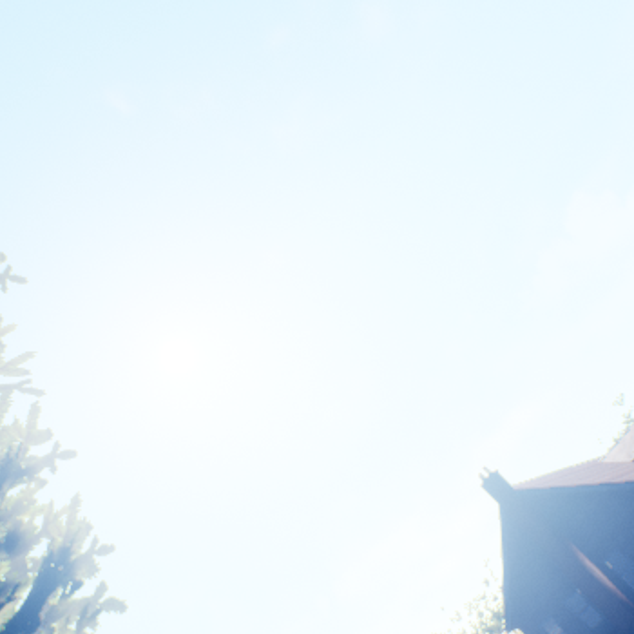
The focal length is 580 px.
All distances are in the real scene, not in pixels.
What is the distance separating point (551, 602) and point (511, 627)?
8.53 ft

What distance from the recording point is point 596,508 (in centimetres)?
2507

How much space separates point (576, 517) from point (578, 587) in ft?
10.0

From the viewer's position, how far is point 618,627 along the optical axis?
23.6 metres

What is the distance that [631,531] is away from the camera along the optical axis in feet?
78.7

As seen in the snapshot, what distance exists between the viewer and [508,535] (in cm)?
2822

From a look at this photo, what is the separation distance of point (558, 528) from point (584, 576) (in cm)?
231

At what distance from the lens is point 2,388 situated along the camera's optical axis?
15.0 feet

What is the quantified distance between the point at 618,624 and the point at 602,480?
595cm

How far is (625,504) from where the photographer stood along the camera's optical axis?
24.2 meters

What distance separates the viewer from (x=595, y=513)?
25126mm

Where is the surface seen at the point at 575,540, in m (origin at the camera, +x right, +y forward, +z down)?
(11.72, 25.71, 10.33)

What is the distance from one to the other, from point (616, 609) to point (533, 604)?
171 inches

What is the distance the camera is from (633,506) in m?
24.0

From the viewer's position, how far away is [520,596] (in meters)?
27.6

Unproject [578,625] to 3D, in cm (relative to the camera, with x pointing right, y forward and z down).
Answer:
(1192, 2541, 1422)

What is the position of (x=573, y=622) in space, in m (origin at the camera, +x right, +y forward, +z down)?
(11.76, 25.60, 14.15)
